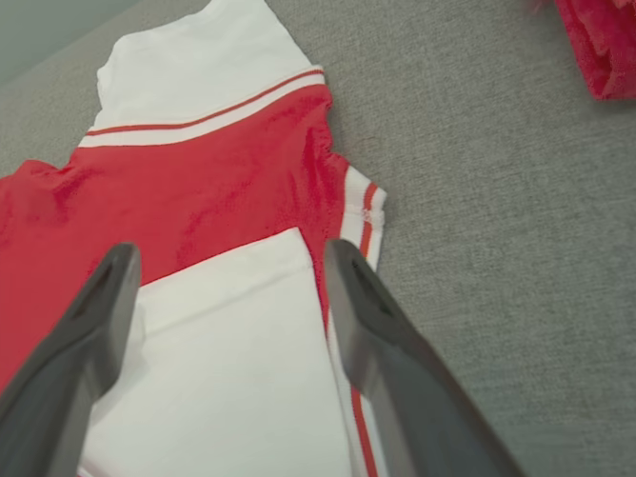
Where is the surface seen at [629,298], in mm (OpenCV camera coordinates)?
(89, 17, 157)

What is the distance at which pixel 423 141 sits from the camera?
195 mm

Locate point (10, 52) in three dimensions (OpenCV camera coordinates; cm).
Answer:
(-48.6, -29.9, 65.4)

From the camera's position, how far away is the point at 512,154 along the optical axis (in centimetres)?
18.1

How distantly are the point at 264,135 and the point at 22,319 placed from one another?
0.178 m

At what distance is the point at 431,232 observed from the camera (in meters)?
0.183

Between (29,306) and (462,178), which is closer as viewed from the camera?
(462,178)

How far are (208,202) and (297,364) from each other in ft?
0.284

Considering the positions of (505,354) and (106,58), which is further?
(106,58)

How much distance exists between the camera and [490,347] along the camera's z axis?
16.6 centimetres

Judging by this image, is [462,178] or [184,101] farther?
[184,101]

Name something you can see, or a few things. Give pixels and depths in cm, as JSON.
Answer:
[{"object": "garment", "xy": [176, 161], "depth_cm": 23.4}]

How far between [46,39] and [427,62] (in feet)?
2.246

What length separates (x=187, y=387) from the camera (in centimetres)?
18.7

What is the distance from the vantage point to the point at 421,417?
0.075 meters

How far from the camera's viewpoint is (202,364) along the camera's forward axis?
0.620ft

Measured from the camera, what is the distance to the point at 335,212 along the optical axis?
19.1 centimetres

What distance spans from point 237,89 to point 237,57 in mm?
25
